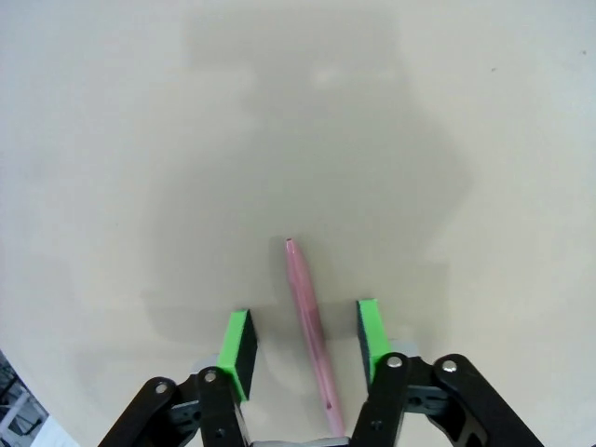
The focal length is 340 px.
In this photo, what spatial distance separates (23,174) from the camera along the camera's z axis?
13.3 cm

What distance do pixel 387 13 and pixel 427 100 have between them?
0.122 ft

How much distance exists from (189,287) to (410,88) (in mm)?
129

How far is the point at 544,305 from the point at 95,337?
0.863 ft

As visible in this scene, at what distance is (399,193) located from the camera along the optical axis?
0.436ft

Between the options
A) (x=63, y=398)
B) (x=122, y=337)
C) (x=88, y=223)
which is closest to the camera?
(x=88, y=223)

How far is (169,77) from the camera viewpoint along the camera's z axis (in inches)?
4.61

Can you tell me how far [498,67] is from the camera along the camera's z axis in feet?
0.362

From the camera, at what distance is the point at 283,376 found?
0.173 metres

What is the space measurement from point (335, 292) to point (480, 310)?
7.8cm

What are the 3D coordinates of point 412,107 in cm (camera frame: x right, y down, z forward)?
(4.3, -4.8, 12.0)

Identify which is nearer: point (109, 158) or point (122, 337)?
point (109, 158)

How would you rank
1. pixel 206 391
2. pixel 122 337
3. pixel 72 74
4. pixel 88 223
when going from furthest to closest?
pixel 122 337
pixel 88 223
pixel 72 74
pixel 206 391

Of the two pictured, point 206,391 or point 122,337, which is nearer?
point 206,391

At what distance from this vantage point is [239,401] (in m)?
0.108

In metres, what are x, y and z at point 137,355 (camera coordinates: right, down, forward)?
(-0.096, 0.072, 0.172)

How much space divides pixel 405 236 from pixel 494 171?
0.160ft

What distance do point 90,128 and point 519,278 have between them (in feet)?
0.715

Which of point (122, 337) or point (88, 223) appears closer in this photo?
point (88, 223)

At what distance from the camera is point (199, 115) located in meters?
0.123

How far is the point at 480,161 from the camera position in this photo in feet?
0.414

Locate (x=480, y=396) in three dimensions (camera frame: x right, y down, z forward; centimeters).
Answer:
(5.3, 4.9, 8.2)

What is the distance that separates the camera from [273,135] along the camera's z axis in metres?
0.126
